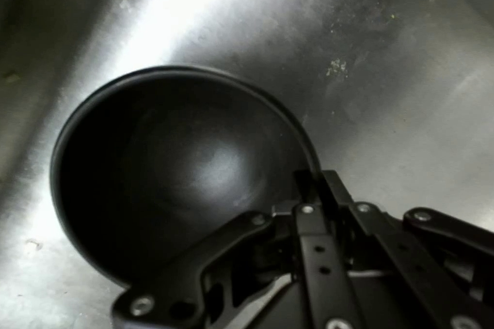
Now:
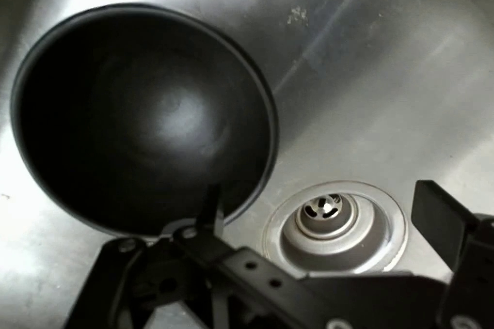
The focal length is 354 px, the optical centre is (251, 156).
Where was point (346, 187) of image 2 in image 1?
hidden
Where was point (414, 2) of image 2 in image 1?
[458, 54]
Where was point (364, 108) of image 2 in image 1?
[405, 159]
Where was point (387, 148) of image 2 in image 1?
[428, 199]
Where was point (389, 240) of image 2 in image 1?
hidden
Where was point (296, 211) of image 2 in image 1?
hidden
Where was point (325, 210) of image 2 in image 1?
hidden
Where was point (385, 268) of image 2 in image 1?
hidden
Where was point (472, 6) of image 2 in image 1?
out of view
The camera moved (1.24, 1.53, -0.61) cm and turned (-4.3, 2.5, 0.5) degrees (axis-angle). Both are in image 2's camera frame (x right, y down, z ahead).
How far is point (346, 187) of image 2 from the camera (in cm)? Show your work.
In image 1: hidden, so can't triangulate
Depth by eye ~ 26.4 cm
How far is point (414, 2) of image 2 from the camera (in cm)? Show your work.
In image 1: (458, 54)
Lens distortion: small
Without the rotation = (458, 54) rotated by (4.3, -2.5, -0.5) degrees = (442, 26)
Disparity in x = 442 - 414 = 28 px
Pixels from centre = 442 - 251 = 191 px
Depth = (focal length * move right - pixels from centre * move ahead) / disparity = (354 * 1.24 - 191 * (-0.61)) / 28 = (438.96 - (-116.51)) / 28 = 555.47 / 28 = 19.8 cm
